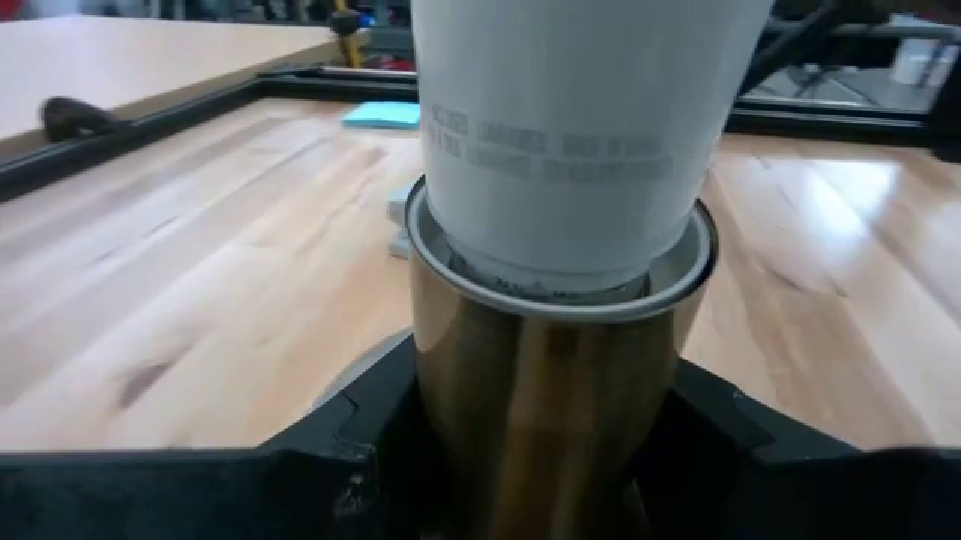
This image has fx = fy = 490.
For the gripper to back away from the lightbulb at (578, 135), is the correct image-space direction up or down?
down
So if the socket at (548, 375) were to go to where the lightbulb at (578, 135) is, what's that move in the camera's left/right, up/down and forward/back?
right 0.1 centimetres, up 2.6 centimetres and back 1.2 centimetres
